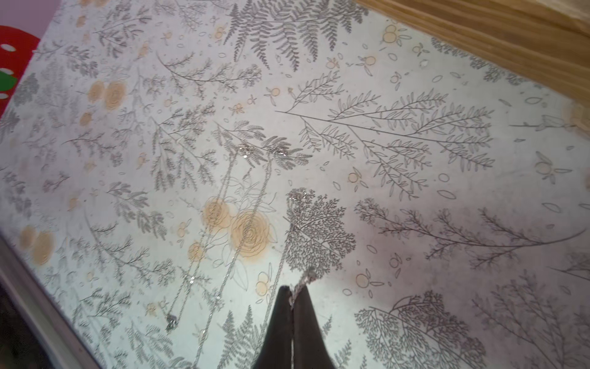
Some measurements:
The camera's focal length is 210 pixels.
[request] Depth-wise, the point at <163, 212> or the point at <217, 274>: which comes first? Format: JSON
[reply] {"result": "point at <217, 274>"}
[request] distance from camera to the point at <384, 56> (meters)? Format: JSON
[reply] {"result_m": 0.176}
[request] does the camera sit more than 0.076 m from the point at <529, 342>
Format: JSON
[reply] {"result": true}
